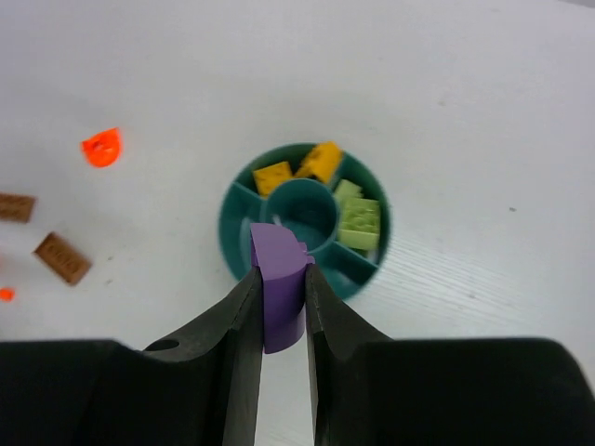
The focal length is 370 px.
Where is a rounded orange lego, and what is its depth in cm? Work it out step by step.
Location: (102, 149)
Edges: (86, 158), (120, 141)
Apparent span = sqrt((120 - 86)**2 + (158 - 141)**2) = 38 px
Real span ~ 4.6 cm
Distance = focal length * real span / apparent span = 370 * 4.6 / 38 = 44.8 cm
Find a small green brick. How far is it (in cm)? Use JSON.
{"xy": [360, 214], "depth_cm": 33.5}
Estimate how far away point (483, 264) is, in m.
0.382
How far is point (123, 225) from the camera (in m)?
0.430
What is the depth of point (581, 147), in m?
0.403
